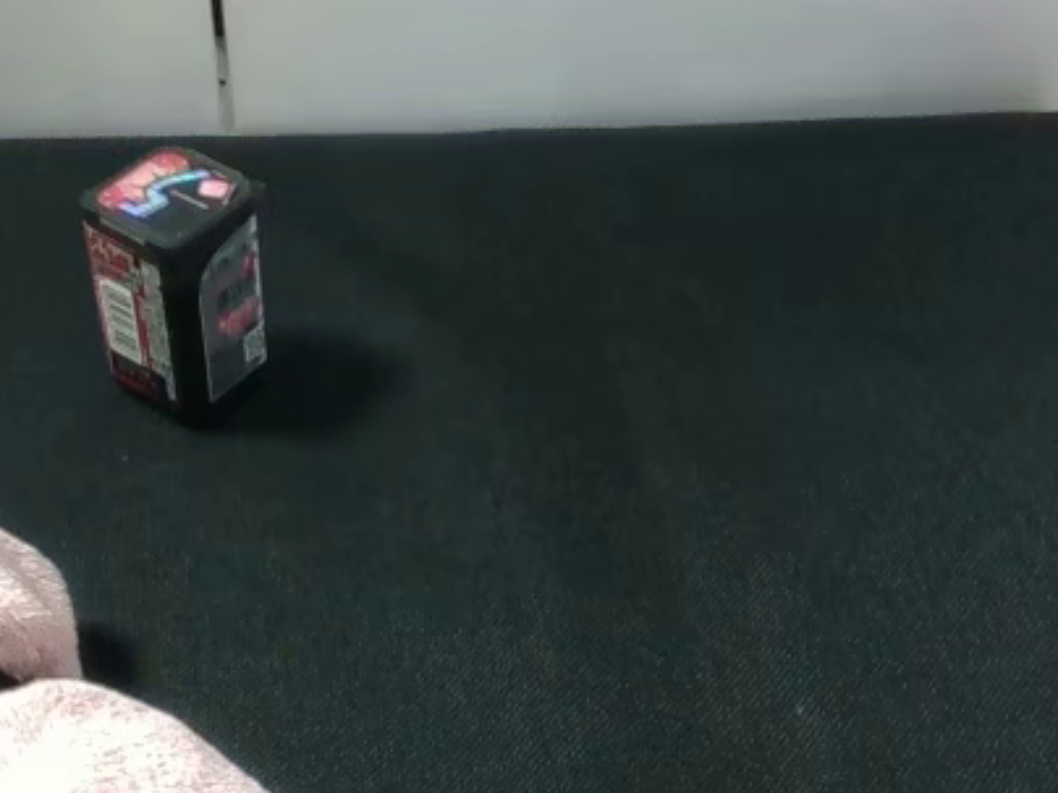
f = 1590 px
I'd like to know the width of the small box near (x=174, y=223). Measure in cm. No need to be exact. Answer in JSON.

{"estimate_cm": 5}

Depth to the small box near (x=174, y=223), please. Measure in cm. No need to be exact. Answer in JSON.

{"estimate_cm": 49}

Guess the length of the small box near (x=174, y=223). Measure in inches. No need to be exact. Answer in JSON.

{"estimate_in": 3}

